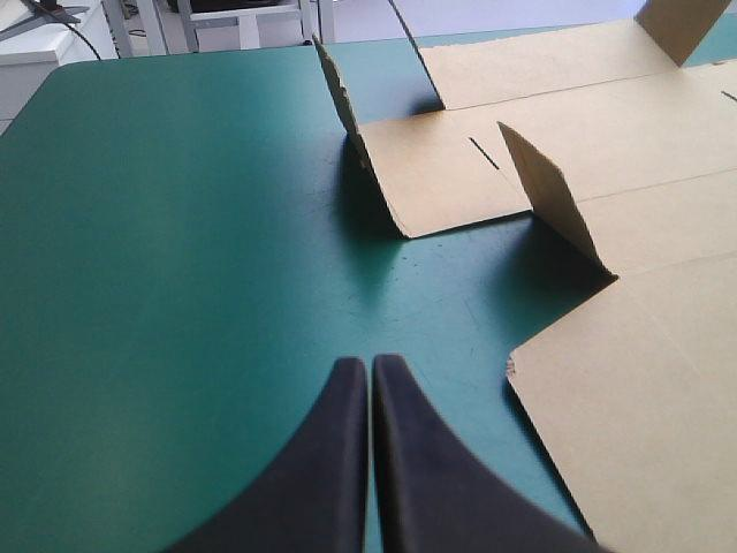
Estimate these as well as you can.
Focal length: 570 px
[request] I need the actual distance from the box at pixel x=455, y=190 to the teal-green cover at pixel x=173, y=255, not the on-screen one.
[reply] about 22.5 centimeters
[request] Measure point x=395, y=368 to point x=180, y=492, straight line.
[reply] about 21.8 centimeters
[request] How far back from the lens is point x=544, y=33?
[reply] about 70.2 centimeters
